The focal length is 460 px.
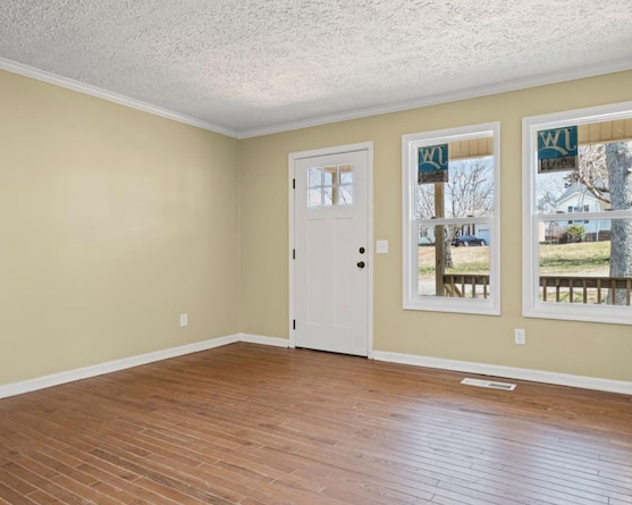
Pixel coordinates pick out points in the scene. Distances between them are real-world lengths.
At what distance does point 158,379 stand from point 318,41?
10.2 feet

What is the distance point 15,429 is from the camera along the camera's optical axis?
2.88m

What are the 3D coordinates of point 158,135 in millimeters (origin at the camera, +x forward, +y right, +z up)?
(4858, -1668, 1234)

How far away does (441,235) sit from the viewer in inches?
184

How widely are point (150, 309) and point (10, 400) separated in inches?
60.1

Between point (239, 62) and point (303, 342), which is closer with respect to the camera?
point (239, 62)

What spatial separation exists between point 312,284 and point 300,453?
2877 millimetres

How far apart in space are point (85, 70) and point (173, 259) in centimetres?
203

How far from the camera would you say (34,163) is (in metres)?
3.74

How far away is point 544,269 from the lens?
13.7ft

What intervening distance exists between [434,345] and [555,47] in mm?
2740

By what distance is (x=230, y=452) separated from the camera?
2626 mm

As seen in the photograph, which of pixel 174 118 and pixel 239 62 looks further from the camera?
pixel 174 118

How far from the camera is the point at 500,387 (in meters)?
3.94

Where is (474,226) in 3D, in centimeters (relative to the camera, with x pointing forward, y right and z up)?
(449, 151, 25)

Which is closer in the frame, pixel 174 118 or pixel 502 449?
pixel 502 449

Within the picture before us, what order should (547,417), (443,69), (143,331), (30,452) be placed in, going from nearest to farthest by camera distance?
(30,452) < (547,417) < (443,69) < (143,331)

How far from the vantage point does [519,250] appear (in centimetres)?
423

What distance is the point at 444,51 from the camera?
11.6 feet

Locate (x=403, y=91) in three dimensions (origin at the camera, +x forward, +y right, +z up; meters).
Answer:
(4.44, 0.82, 1.52)

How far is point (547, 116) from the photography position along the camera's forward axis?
410 cm

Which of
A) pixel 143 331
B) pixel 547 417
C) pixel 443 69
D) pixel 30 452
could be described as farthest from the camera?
pixel 143 331

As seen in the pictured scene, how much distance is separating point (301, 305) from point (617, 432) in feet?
10.8
